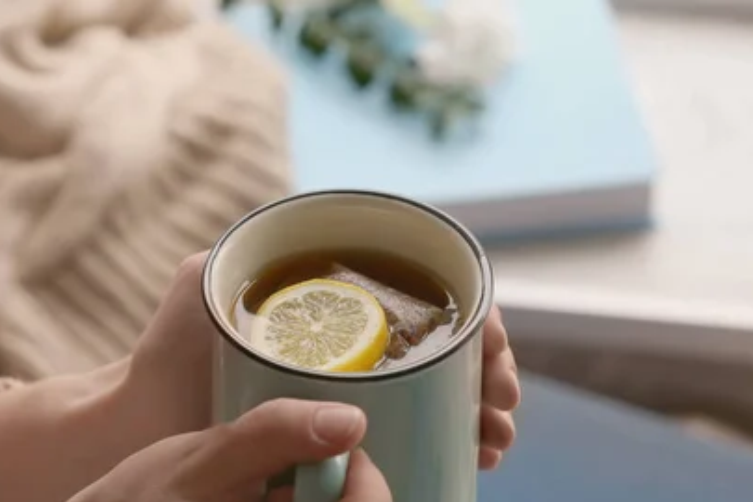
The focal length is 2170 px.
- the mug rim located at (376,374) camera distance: 61.9cm
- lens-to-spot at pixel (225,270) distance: 65.8cm
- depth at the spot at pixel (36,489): 77.9cm
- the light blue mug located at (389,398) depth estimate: 62.6cm
